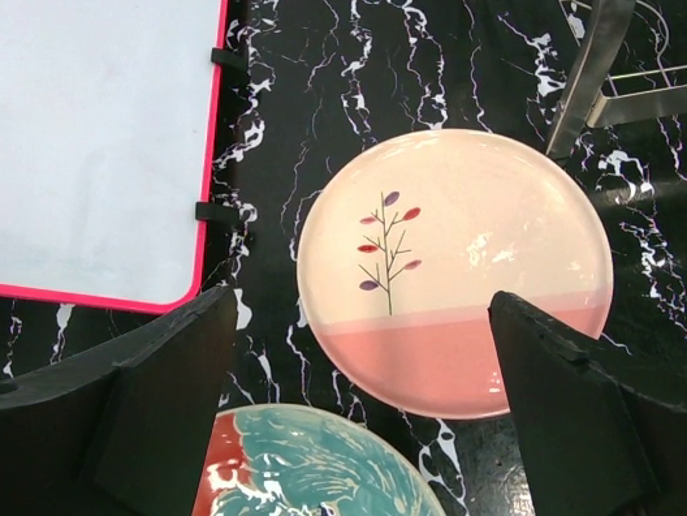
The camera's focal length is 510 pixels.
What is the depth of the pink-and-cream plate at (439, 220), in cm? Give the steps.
Actual size: about 20.8 cm
Edges: (335, 362), (565, 175)
Apparent size = sqrt((565 - 335)^2 + (362 - 175)^2) = 296 px
Depth = focal length * actual size / apparent size = 510 * 20.8 / 296 = 35.8 cm
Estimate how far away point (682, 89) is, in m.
0.309
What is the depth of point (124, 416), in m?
0.083
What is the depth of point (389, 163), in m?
0.384
